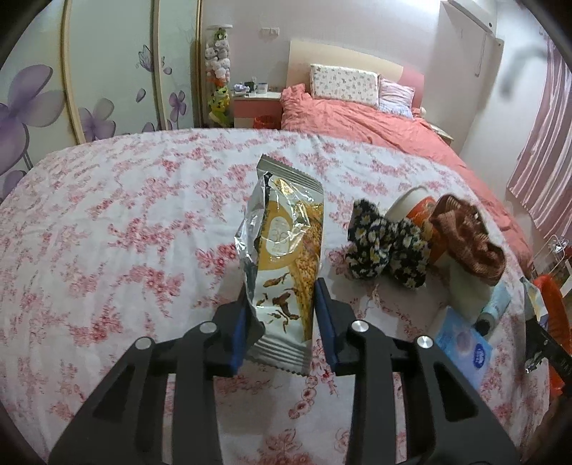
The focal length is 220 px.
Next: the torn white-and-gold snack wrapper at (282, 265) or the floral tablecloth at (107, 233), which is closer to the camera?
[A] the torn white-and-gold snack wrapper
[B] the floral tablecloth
A
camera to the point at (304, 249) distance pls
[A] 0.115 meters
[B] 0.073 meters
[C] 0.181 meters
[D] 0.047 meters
A
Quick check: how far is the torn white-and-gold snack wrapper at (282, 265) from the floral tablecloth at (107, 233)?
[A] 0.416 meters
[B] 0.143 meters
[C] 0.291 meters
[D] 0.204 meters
D
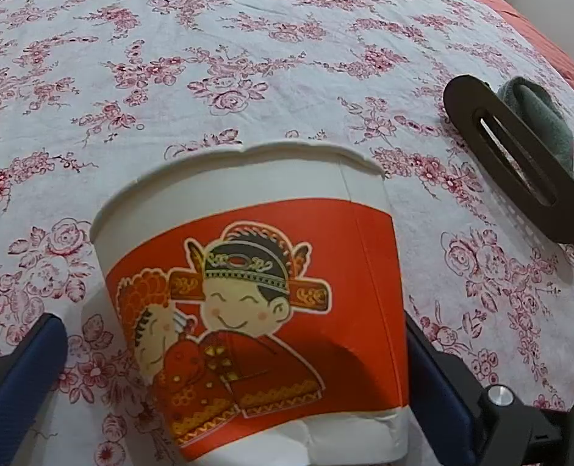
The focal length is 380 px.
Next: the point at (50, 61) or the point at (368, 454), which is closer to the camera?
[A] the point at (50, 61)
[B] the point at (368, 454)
B
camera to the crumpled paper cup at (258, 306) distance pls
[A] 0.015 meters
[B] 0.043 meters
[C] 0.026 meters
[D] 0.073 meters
D
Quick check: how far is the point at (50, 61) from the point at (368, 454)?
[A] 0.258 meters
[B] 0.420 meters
A
